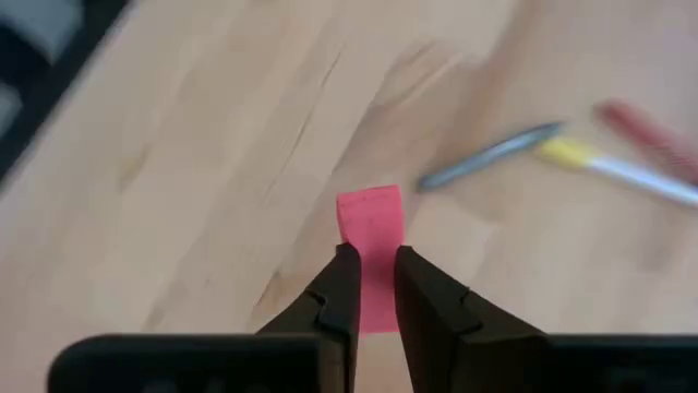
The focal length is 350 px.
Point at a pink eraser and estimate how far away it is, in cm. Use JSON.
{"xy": [369, 207], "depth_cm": 10.5}
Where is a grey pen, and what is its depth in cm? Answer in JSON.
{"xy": [525, 141], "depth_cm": 19.6}
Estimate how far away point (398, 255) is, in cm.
9.8
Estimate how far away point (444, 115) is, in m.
0.20
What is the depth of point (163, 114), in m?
0.19
